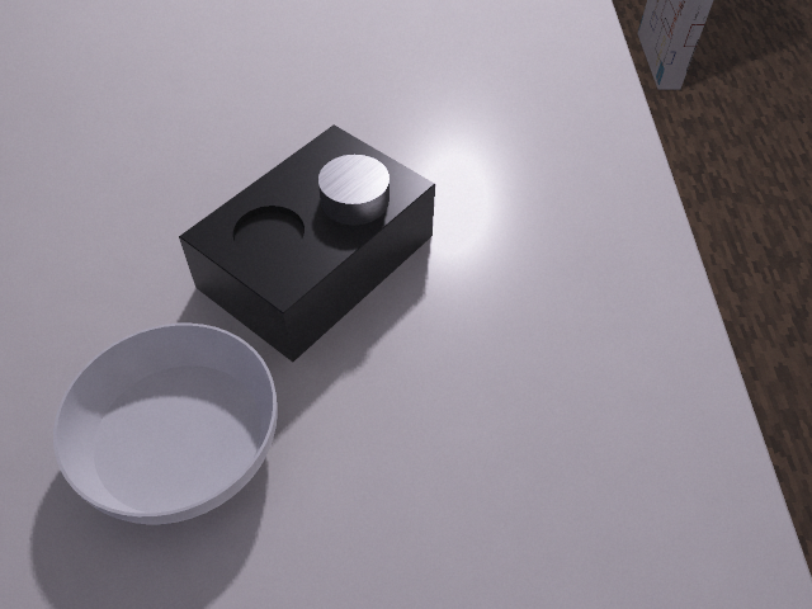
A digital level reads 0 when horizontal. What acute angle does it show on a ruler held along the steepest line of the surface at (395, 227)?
89 degrees
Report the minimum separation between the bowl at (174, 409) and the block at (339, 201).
18mm
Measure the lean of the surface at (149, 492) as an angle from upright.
90 degrees
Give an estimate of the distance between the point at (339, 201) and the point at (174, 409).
129mm
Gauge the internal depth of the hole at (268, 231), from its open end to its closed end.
5mm
